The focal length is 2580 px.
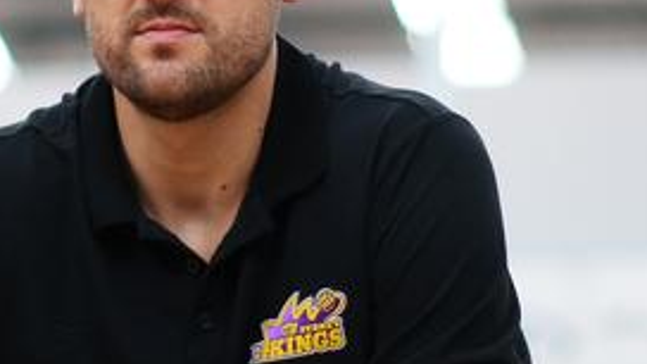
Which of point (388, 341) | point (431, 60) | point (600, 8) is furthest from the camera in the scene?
point (600, 8)

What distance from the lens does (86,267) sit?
2143 millimetres

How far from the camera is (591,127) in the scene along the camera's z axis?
12.8 metres

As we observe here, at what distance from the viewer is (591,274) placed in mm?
11718

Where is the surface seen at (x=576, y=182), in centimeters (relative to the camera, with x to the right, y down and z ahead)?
(125, 0, 1279)

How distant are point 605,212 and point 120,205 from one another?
423 inches

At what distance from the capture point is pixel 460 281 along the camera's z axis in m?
2.08

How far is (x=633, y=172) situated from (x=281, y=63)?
10692 mm

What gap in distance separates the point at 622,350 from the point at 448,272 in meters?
9.73

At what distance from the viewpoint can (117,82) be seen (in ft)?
6.76

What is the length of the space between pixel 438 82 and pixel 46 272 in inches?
393

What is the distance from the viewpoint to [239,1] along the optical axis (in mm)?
2054

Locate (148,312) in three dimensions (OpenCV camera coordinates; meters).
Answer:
(-0.14, 0.11, 2.11)

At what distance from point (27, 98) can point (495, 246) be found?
1136 centimetres

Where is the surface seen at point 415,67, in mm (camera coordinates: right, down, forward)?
(455, -569, 12881)

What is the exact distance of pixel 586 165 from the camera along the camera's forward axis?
42.0 ft

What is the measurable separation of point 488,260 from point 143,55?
13.1 inches

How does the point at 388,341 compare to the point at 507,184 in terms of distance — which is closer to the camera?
the point at 388,341

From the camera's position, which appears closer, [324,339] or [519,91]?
[324,339]

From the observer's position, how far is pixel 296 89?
219 cm

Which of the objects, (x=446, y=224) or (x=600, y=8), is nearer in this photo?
(x=446, y=224)

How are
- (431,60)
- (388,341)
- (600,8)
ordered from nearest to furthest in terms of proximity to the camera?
(388,341) → (431,60) → (600,8)

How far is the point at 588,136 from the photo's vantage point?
42.1ft
